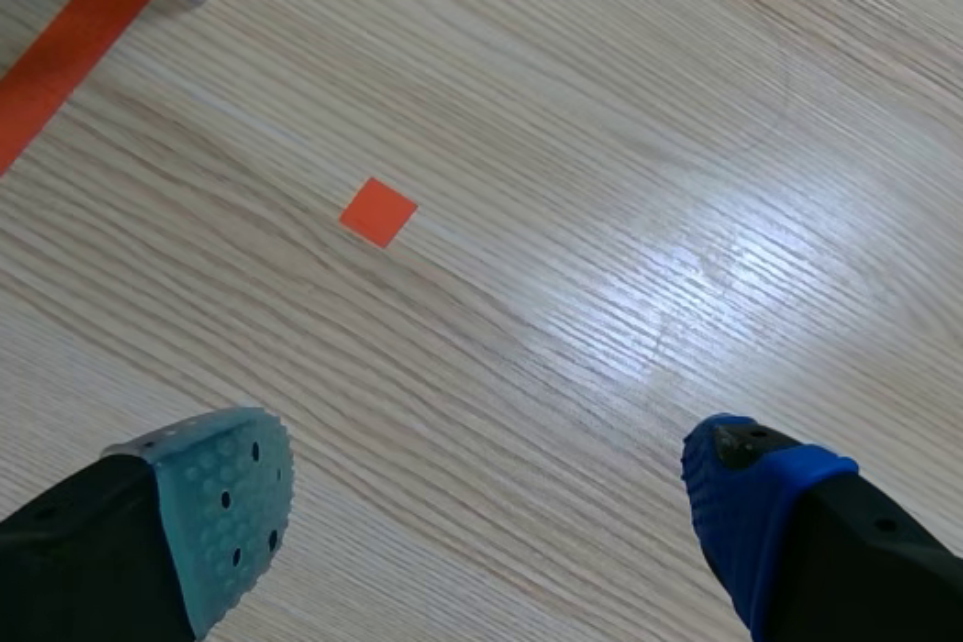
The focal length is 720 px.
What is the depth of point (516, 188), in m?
0.263
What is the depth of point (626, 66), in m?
0.280
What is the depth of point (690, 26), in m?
0.288
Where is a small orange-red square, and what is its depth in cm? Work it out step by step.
Position in the image: (378, 211)
Endpoints: (354, 197), (400, 228)
Apparent size = √((400 − 354)² + (228 − 197)²) = 55 px
Real size ≈ 1.9 cm
Distance from the camera = focal length × real size ÷ apparent size = 720 × 1.9 ÷ 55 = 24.9 cm
